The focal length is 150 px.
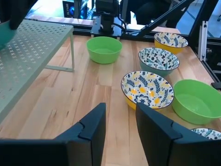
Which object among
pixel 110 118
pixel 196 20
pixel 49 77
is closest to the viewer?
pixel 110 118

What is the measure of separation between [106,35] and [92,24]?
165mm

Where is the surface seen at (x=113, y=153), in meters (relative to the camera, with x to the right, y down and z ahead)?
(0.005, 0.132, 0.277)

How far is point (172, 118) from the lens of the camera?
35.0cm

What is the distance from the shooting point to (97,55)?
0.46m

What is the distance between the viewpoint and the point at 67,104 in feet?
1.17

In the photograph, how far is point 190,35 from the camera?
61.5cm

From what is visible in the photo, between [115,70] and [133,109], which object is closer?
[133,109]

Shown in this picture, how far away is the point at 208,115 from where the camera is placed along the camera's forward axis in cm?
35.8

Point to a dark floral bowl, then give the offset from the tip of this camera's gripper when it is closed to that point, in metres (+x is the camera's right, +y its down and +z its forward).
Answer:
[159, 59], offset (0.150, -0.098, 0.381)

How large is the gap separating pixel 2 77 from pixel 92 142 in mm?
210

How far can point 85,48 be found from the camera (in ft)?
1.84

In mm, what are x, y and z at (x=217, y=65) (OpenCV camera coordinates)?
(486, -78, 679)

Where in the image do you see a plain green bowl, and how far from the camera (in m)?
(199,101), 0.393 m

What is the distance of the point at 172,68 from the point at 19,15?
1.284 feet

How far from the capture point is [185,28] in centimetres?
261.7

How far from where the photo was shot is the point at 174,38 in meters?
0.58

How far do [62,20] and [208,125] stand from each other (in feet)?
2.40

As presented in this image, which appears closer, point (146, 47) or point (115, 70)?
point (115, 70)

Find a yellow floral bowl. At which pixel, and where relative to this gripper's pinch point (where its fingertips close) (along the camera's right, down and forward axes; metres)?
(147,89), offset (0.089, -0.004, 0.284)
